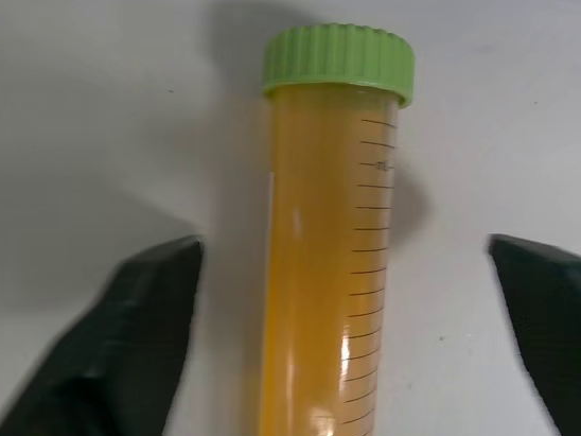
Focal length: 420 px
Q: how far away is the yellow tube near <324, 277> from the camera in this shot
1: 0.169 m 2: 0.303 m 3: 0.546 m 4: 0.094 m
A: 4
Q: What's the z-distance of the surface at <209, 6> from the camera?
1: 0.058 m 2: 0.107 m 3: 0.198 m
A: 2
Q: Camera-to-surface at <207, 272> range?
1: 0.109 m 2: 0.211 m
A: 1
Q: Measure the yellow tube near <324, 277> to the surface at <409, 53>, straight line.
1: 0.055 m 2: 0.012 m 3: 0.026 m 4: 0.006 m
A: 1
Q: How far is the surface at <493, 64> from me, looking through this camera?
1: 0.352 m 2: 0.122 m 3: 0.207 m 4: 0.598 m
A: 2
Q: Distance of the surface at <331, 376> from the lens?
1: 0.045 m 2: 0.440 m 3: 0.205 m 4: 0.096 m
A: 4
Q: From where the camera stands, is the surface at <405, 237> or the surface at <299, 272> closer?
1: the surface at <299, 272> 2: the surface at <405, 237>
A: 1
